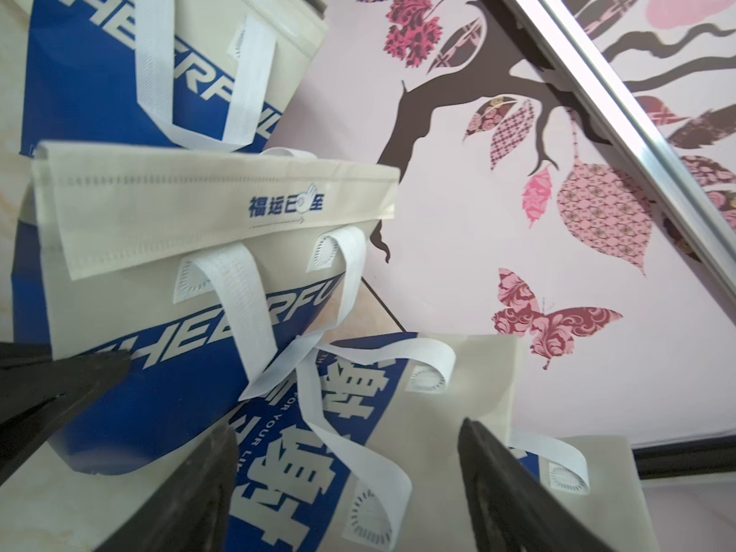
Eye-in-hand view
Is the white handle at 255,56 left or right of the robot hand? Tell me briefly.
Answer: Compared with the jaws, the white handle at 255,56 is off to the left.
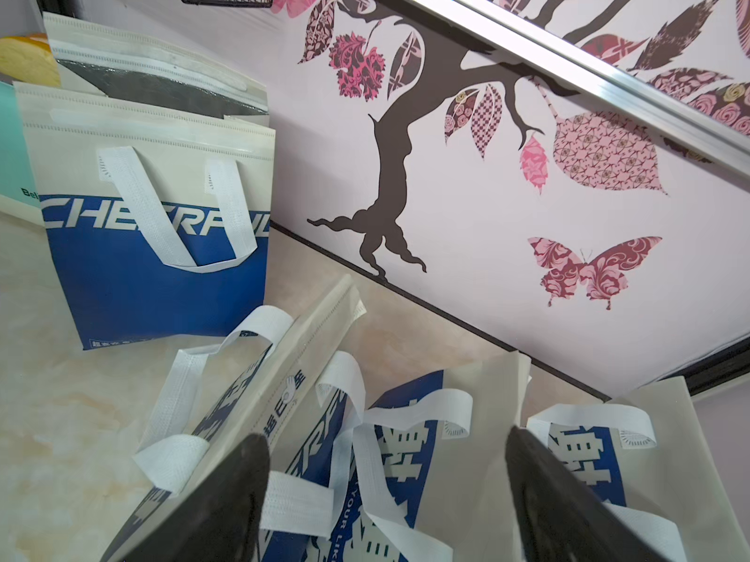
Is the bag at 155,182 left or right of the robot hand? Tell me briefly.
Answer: Compared with the jaws, the bag at 155,182 is off to the left.
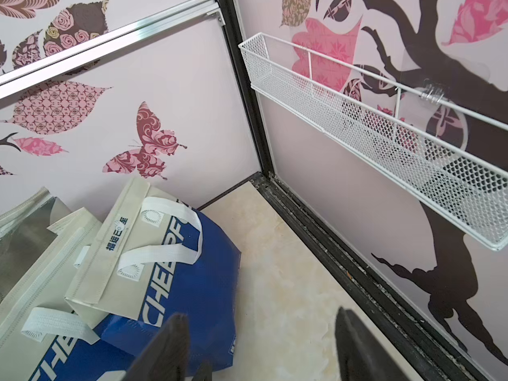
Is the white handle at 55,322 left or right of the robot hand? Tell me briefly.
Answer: Compared with the jaws, the white handle at 55,322 is off to the left.
